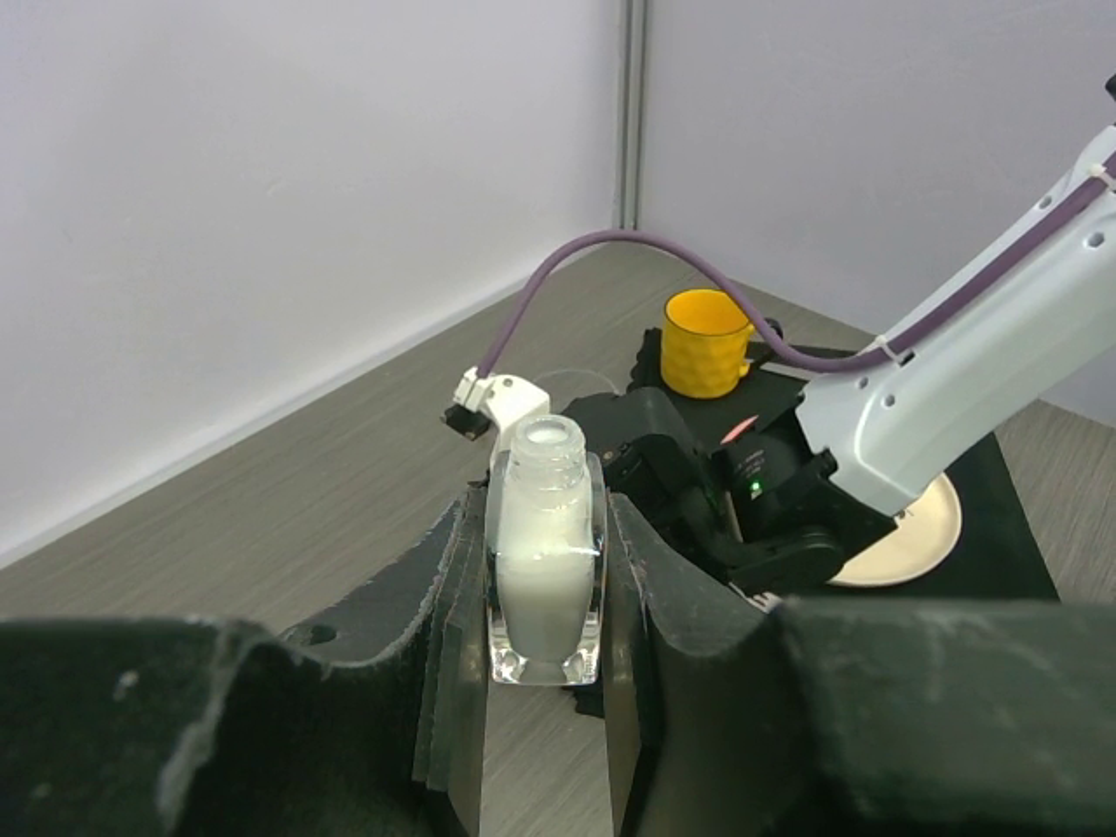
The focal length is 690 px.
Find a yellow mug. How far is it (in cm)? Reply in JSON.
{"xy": [707, 330], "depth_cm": 72.2}
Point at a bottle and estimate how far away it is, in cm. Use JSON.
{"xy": [544, 515], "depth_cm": 11.3}
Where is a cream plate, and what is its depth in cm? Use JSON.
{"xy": [928, 532], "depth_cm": 56.0}
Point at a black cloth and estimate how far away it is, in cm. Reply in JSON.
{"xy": [994, 562], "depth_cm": 53.9}
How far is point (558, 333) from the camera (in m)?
0.829
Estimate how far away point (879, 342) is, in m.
0.309
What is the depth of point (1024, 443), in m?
0.661
